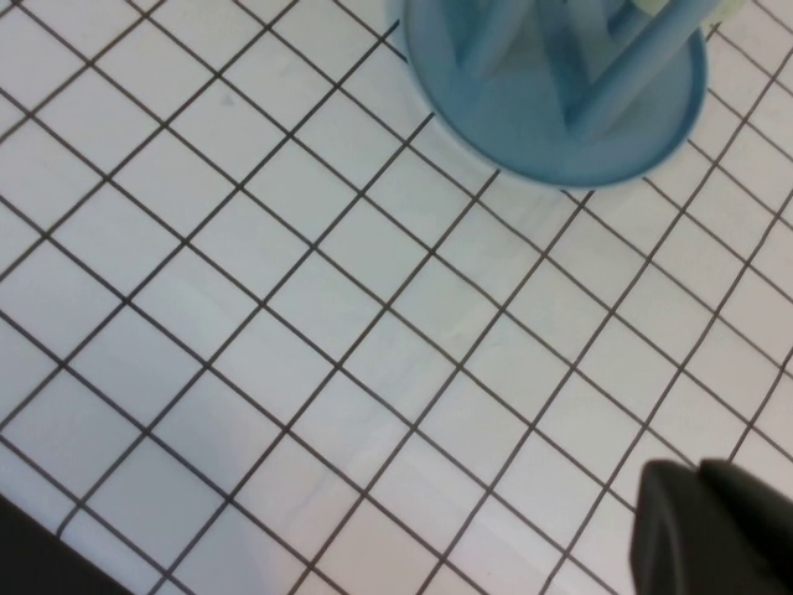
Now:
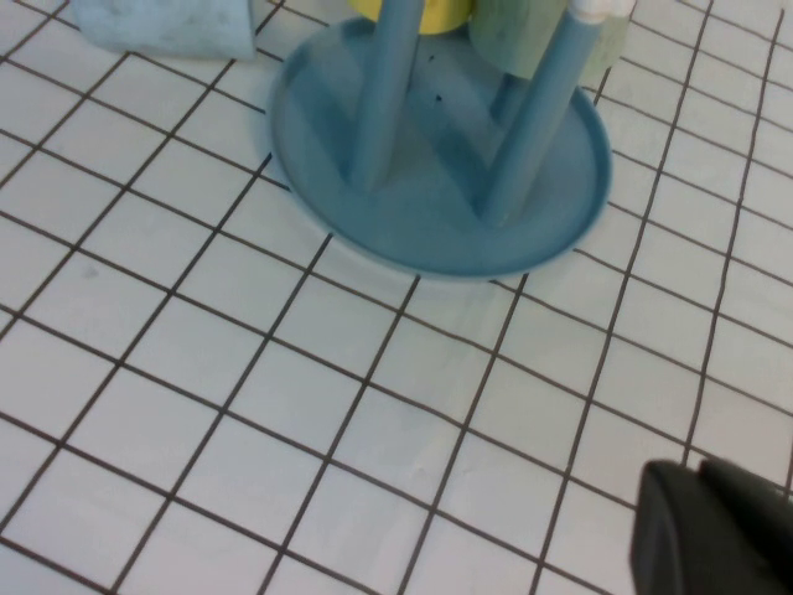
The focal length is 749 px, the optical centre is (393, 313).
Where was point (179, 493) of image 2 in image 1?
[268, 304]
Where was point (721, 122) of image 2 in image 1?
out of view
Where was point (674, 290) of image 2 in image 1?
[718, 235]
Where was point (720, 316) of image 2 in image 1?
[749, 268]
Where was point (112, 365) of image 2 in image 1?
[233, 186]
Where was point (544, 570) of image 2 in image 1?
[533, 433]
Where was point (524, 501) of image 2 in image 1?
[533, 378]
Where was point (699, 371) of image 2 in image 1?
[713, 310]
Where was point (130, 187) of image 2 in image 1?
[271, 28]
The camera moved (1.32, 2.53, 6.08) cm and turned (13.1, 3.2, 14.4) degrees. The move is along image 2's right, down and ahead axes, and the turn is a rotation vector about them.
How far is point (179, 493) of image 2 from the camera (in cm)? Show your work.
Match in image 1: (268, 304)
Lens distortion: small
Corrected for the turn = (268, 304) rotated by (-13.1, -3.2, -14.4) degrees = (244, 515)
Shift in x = 244 − 179 = 65 px
Pixels from centre = 244 − 393 = -149 px
Depth = (focal length × move right − pixels from centre × move ahead) / shift = (749 × 1.32 − (-149) × 6.08) / 65 = (988.68 − (-905.92)) / 65 = 1894.6 / 65 = 29.1 cm
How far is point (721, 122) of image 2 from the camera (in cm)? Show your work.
Match in image 1: out of view, so can't triangulate
Depth ≈ 46.4 cm
